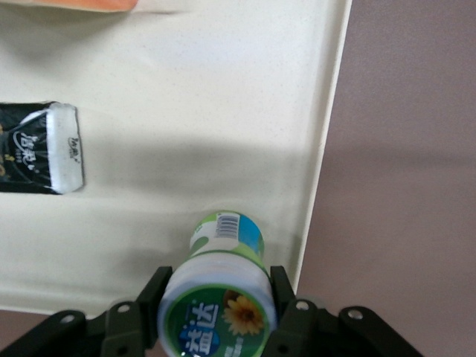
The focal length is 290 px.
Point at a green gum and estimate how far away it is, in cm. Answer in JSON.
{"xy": [219, 297], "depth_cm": 12.1}
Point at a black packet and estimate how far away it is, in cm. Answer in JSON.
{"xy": [41, 149], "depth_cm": 16.2}
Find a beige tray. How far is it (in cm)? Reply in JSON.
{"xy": [186, 97], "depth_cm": 18.1}
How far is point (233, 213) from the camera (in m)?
0.191
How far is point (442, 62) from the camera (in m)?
0.175
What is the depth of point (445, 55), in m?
0.174
